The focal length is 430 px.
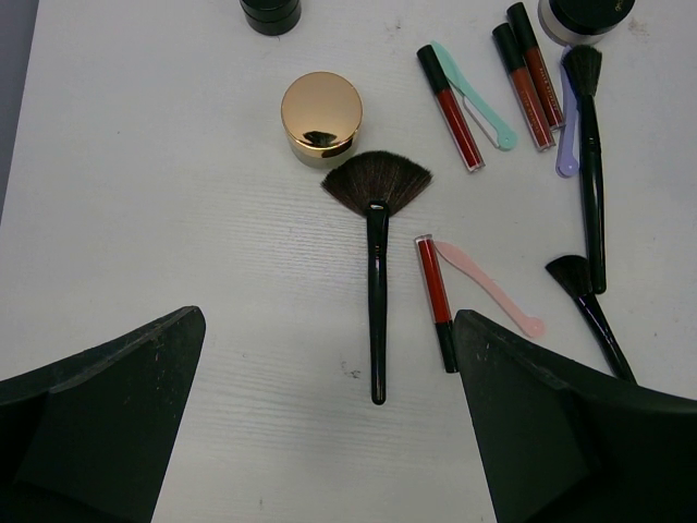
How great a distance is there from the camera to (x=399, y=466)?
31.2 cm

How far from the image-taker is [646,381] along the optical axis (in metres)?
0.32

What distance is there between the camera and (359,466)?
1.024ft

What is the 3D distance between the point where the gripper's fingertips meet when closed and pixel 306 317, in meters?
0.17

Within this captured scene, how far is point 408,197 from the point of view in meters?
0.32

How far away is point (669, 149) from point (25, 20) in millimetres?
525

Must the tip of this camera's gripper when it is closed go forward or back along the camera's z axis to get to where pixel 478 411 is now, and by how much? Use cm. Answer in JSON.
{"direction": "back", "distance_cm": 2.6}

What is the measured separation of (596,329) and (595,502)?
0.939 feet

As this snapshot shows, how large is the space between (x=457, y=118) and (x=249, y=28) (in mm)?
178

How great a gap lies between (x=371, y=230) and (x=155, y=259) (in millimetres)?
165

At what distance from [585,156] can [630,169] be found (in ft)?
0.14

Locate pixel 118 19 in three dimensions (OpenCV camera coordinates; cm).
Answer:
(-17.9, -19.8, 33.3)

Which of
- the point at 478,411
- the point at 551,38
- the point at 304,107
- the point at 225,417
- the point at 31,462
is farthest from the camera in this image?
the point at 551,38

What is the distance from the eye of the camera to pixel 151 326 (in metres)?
0.12

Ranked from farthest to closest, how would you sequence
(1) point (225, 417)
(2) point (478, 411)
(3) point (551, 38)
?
(3) point (551, 38), (1) point (225, 417), (2) point (478, 411)

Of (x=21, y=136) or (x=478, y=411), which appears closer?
(x=478, y=411)

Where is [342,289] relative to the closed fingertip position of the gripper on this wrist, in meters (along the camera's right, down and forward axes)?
(0.004, -0.002, 0.172)

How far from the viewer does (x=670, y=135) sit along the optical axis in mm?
332

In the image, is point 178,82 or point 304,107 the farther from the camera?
point 178,82

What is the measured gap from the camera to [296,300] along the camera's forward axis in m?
0.32

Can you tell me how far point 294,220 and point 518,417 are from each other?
251 millimetres

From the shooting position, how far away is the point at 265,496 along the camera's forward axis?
31.0 cm

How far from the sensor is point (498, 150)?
1.082ft

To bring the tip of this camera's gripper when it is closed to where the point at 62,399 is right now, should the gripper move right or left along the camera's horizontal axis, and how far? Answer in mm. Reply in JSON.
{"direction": "left", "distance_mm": 45}

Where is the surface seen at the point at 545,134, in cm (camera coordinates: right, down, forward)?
(15.3, -10.2, 32.1)

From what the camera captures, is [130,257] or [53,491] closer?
[53,491]

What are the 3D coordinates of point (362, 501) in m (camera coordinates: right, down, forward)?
(0.013, 0.171, 0.310)
